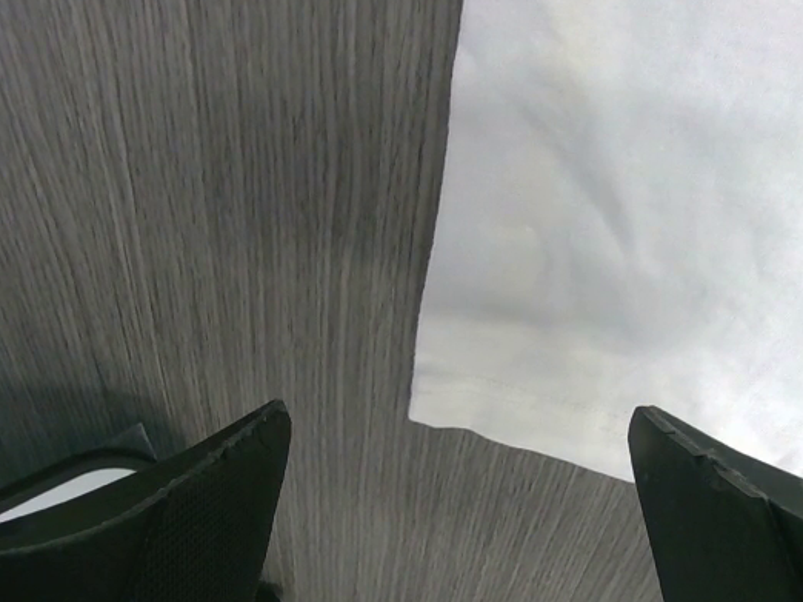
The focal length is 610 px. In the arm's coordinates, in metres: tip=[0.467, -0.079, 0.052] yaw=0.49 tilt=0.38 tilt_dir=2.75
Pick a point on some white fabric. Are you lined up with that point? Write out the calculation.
White fabric: at (703, 210)
Where the gripper would land: (494, 338)
Gap right in the picture ≈ 0.050 m
Gap up in the picture ≈ 0.045 m
Picture right, in the arm's axes = (cos(yaw), sin(yaw)) = (cos(0.49), sin(0.49)) = (0.882, 0.471)
Picture up, in the arm's axes = (-sin(yaw), cos(yaw)) = (-0.471, 0.882)
Move = gap right × picture right + gap up × picture up = 0.050 × (0.882, 0.471) + 0.045 × (-0.471, 0.882) = (0.023, 0.063) m
Target = tip + move = (0.467, -0.079) + (0.023, 0.063) = (0.490, -0.016) m
Distance to move = √(0.023² + 0.063²) = 0.067 m
Lined up (within 0.02 m)? 0.067 ≥ 0.02, so no
